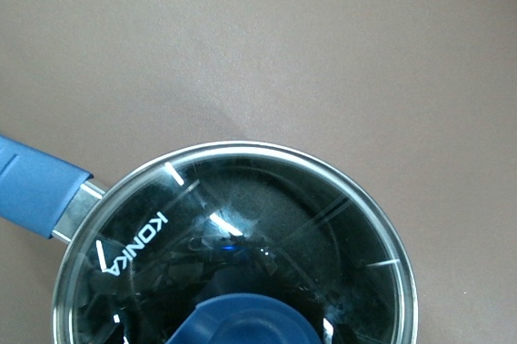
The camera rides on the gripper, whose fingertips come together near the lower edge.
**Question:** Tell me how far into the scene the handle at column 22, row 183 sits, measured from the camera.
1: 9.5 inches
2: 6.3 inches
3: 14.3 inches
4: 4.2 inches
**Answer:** 2

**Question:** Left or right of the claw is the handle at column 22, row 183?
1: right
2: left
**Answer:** 2

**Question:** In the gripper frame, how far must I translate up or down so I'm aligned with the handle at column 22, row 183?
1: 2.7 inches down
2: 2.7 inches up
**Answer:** 2

